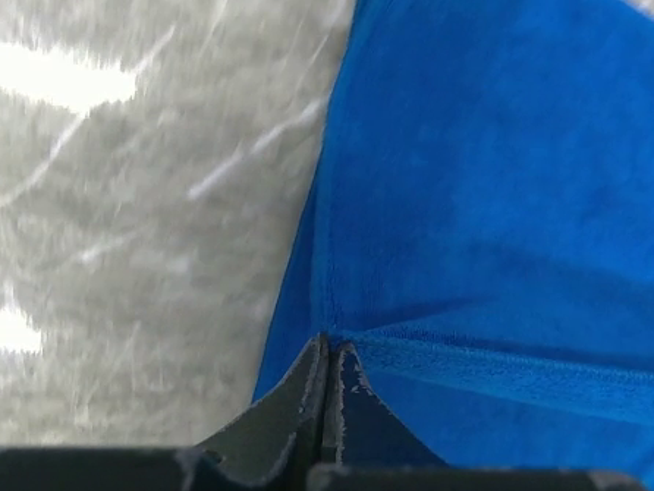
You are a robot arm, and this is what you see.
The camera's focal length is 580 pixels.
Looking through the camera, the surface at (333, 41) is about 0.223 m away.
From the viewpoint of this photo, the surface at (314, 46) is 0.221 m away.
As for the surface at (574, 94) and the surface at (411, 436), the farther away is the surface at (574, 94).
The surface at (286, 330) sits 0.235 m from the camera.
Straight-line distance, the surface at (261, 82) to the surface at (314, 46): 0.025 m.
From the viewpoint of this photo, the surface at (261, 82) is 0.217 m away.
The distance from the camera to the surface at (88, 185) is 0.204 m.
